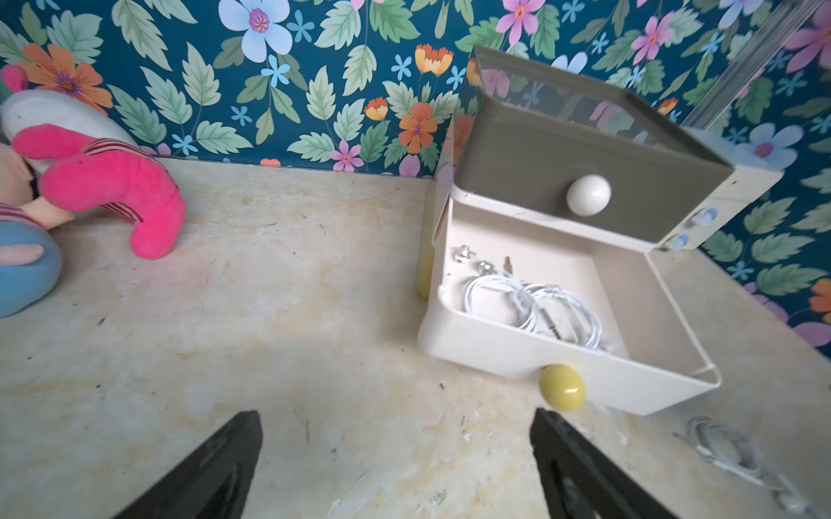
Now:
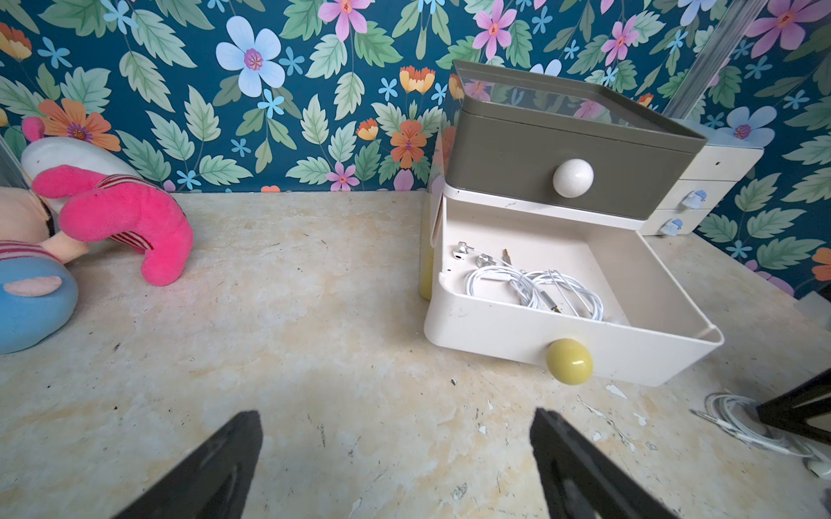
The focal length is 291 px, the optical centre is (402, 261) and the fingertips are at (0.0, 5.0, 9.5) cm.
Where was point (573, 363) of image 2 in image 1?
[565, 391]
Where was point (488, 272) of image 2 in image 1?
[488, 282]
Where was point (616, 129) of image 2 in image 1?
[642, 150]
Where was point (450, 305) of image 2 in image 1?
[447, 321]
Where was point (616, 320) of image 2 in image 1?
[612, 345]
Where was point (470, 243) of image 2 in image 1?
[473, 247]
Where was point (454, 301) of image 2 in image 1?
[451, 318]
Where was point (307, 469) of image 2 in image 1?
[289, 464]
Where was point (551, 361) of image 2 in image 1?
[544, 386]
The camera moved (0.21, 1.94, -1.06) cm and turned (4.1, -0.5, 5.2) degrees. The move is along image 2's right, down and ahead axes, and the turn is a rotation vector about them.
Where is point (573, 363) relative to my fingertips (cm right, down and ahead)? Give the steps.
Match in image 1: (565, 391)
Lens distortion: small
With the camera's turn undone = (565, 391) rotated by (-4.1, 0.5, -5.2) degrees = (586, 401)
Disparity in y = 401 − 363 = 38 px
Pixels from centre = 401 − 261 = 140 px
Depth = (focal length × move down − pixels from centre × move ahead) / disparity = (291 × 1.94 − 140 × (-1.06)) / 38 = (564.54 − (-148.4)) / 38 = 712.94 / 38 = 18.8 cm
Right of the camera ≈ 11.1 cm
Down from the camera ≈ 6.2 cm
Offset = (right, down, depth) − fingertips = (11.1, 6.2, 18.8) − (0.0, 5.0, 9.5) = (11.1, 1.2, 9.3) cm
Between the fingers? no
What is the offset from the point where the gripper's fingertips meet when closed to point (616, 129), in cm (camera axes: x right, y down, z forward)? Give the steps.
Match in image 1: (642, 150)
Lens distortion: small, but non-square pixels can throw off triangulation
Depth ≈ 22.4 cm
Right of the camera ≈ 16.7 cm
Down from the camera ≈ -9.5 cm
Offset = (right, down, depth) − fingertips = (16.7, -9.5, 22.4) − (0.0, 5.0, 9.5) = (16.7, -14.5, 12.9) cm
Between the fingers? no
